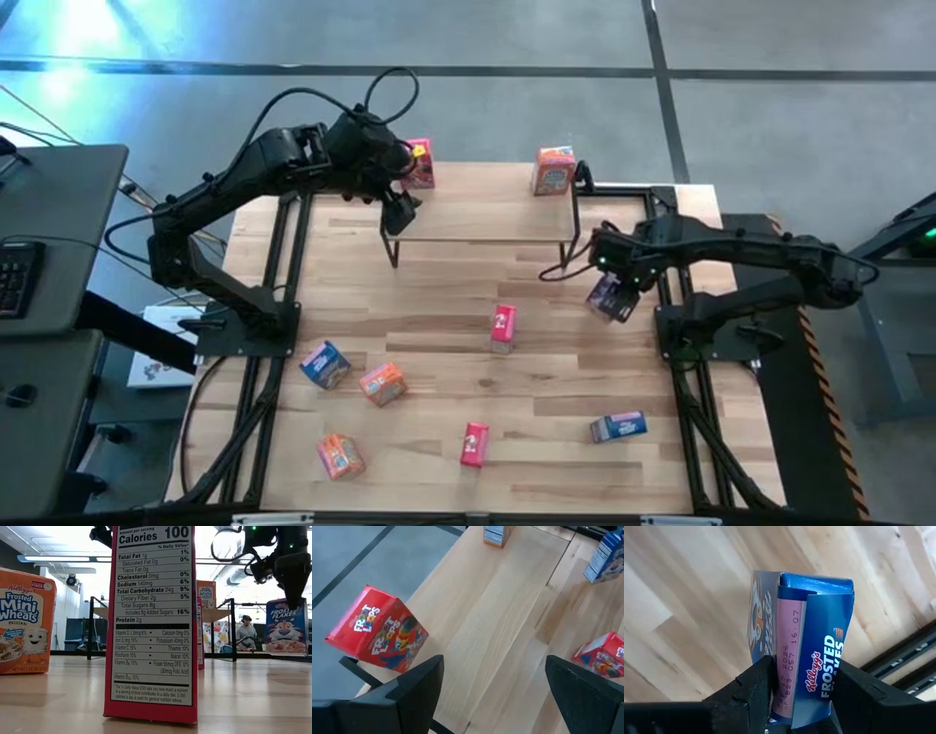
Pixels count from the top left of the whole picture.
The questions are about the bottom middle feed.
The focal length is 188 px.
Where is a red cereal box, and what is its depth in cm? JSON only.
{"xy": [381, 636], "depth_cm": 19.6}
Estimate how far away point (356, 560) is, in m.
1.643
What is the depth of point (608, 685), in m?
0.070
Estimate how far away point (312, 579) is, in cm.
158.0
